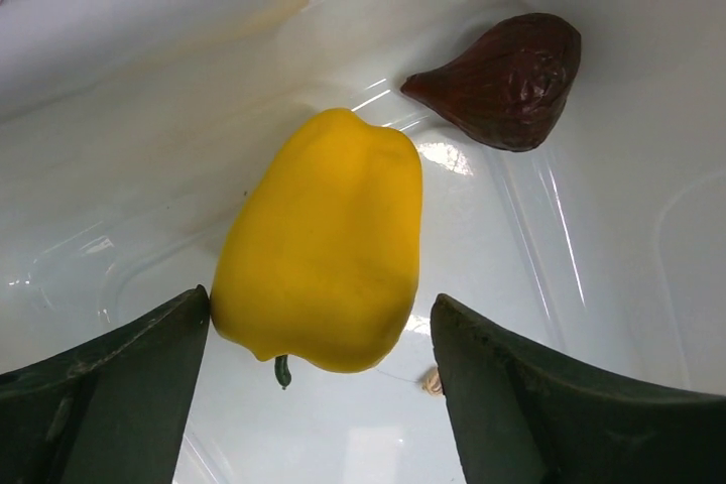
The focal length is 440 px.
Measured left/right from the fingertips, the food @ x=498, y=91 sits 6.7 centimeters right.
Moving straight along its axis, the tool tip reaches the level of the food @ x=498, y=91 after 6.7 centimeters.
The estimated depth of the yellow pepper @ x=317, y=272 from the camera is 13.7 centimeters.
